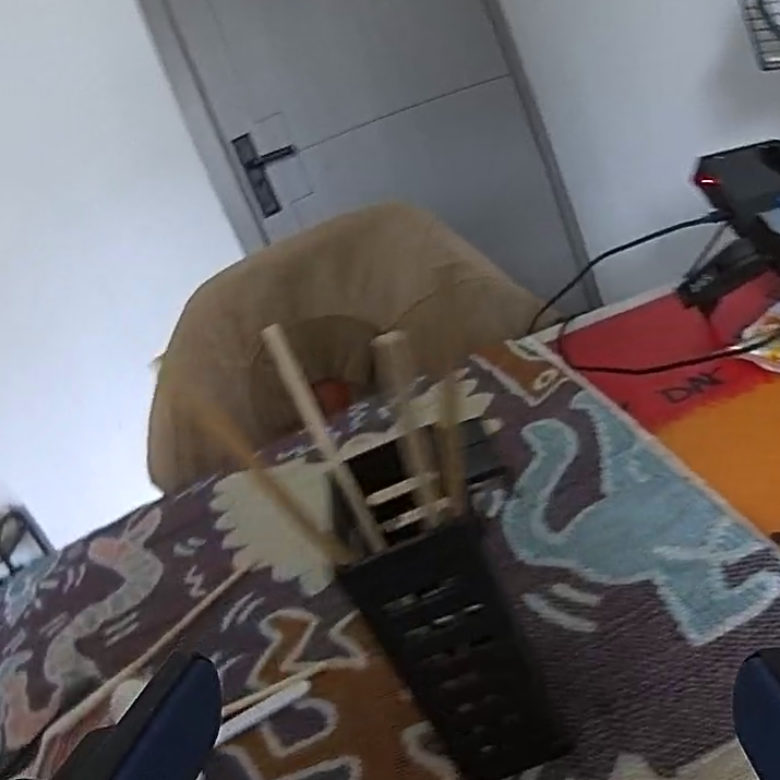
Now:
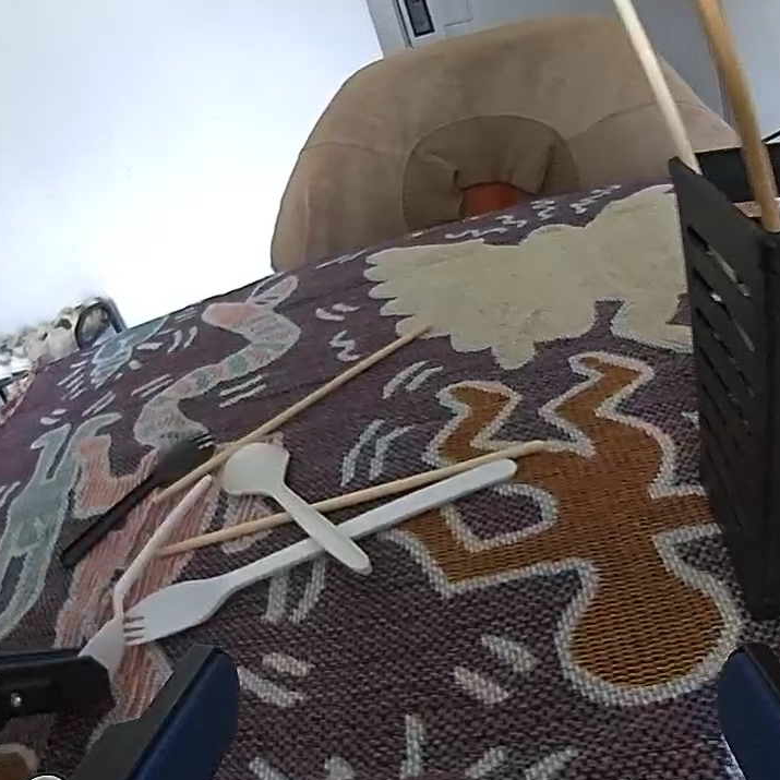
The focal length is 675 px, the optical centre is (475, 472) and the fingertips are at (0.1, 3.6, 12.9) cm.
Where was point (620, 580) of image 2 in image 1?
[376, 768]
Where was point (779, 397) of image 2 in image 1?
[393, 660]
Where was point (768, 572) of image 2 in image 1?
[457, 759]
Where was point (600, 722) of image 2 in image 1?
out of view
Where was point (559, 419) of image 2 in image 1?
[342, 638]
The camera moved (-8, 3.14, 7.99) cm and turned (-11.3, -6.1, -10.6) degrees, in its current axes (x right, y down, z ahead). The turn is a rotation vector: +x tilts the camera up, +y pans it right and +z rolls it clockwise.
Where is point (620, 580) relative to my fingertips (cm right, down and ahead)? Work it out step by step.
Match in image 1: (376, 768)
Lens distortion: too large to triangulate
Depth by eye: about 22.0 cm
Right of the camera = (x - centre x) * depth / focal length = (620 - 475) * 22.0 / 675 = 4.7 cm
Down from the camera = (y - centre y) * depth / focal length = (580 - 472) * 22.0 / 675 = 3.5 cm
From the fingertips = (right, down, depth) - fingertips = (4.7, 3.5, 22.0) - (0.1, 3.6, 12.9) = (4.6, -0.1, 9.1) cm
If I closed now, would that point be between the fingertips? no
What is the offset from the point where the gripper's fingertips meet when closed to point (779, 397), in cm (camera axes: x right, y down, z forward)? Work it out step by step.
Match in image 1: (393, 660)
Lens distortion: too large to triangulate
Depth by eye: about 14.2 cm
Right of the camera: about 6.9 cm
Down from the camera: about -1.7 cm
From the fingertips = (right, down, depth) - fingertips = (6.9, -1.7, 14.2) - (0.1, 3.6, 12.9) = (6.8, -5.3, 1.3) cm
If I closed now, would that point be between the fingertips? no
